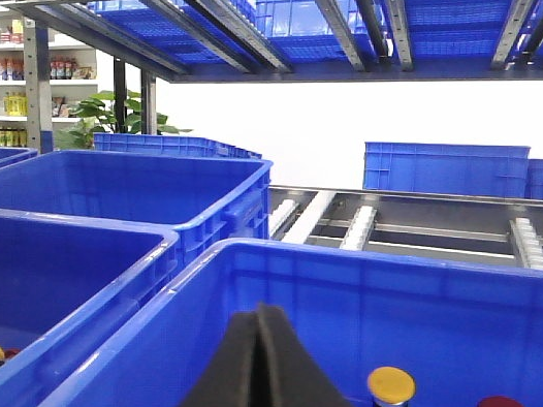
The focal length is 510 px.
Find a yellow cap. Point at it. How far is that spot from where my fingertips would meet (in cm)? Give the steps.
Where the fingertips would meet: pixel (260, 347), depth ≈ 11.7 cm
Yellow cap: pixel (391, 384), depth ≈ 42.1 cm
Forward = object depth − fingertip depth = 42.1 − 11.7 = 30.4 cm
Right of the fingertips ≈ 11.6 cm
Down from the fingertips ≈ 11.3 cm
Straight-line distance = √(forward² + right² + down²) = √(30.4² + 11.6² + 11.3²) = 34.4 cm
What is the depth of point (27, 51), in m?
1.584
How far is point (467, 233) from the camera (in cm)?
108.5
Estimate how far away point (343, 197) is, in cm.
116.3
